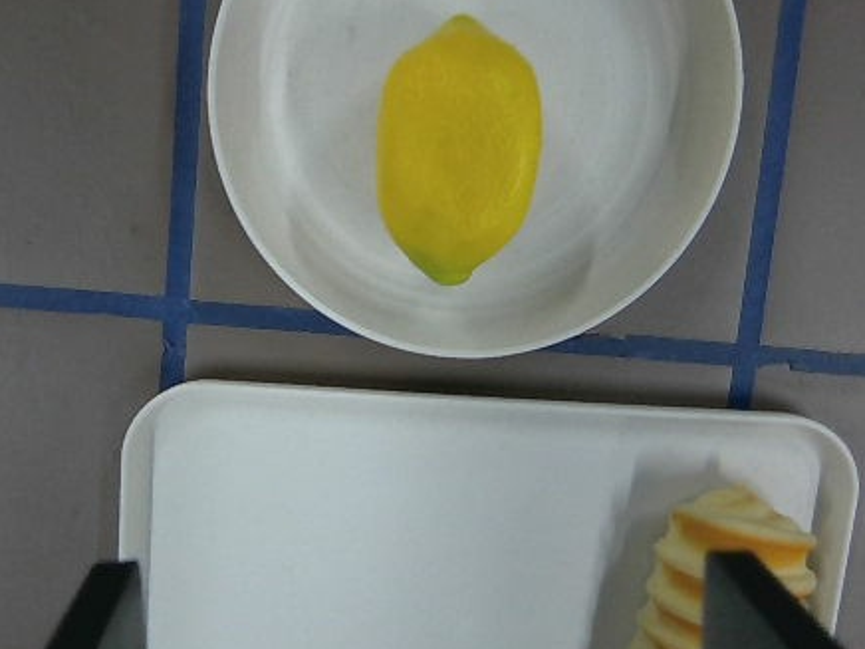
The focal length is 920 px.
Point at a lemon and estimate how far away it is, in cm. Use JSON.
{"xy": [461, 120], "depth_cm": 30.4}
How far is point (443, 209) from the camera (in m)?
0.309
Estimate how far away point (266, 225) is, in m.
0.349
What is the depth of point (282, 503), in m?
0.386
